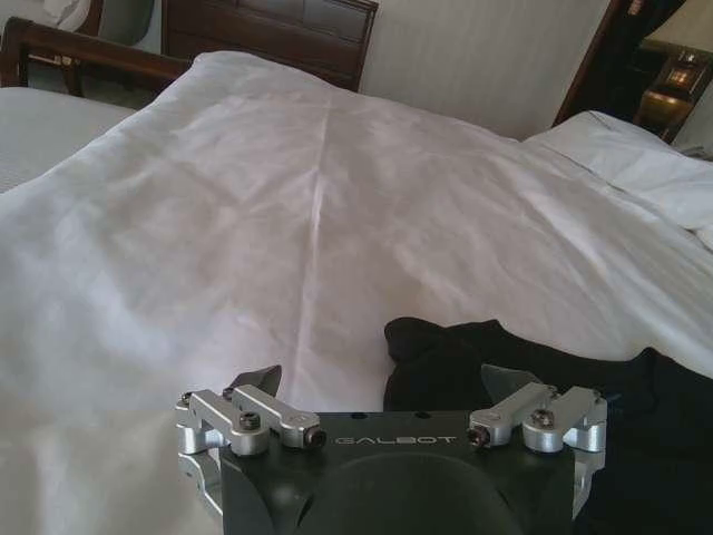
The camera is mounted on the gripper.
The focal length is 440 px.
Not the pixel distance, the real one: how far is the point at 527,415 from the point at 325,164?
20.8 inches.
Is distance camera to the point at 390,443 smaller than 3 inches?
No.
Tell me: the point at 325,164 or the point at 62,378, which is nearer the camera?
The point at 62,378.
What's the depth to the point at 587,174?
45.3 inches.
If you measured straight from the point at 390,443 to the point at 183,21 with a ruler, what would you get?
113.1 inches.
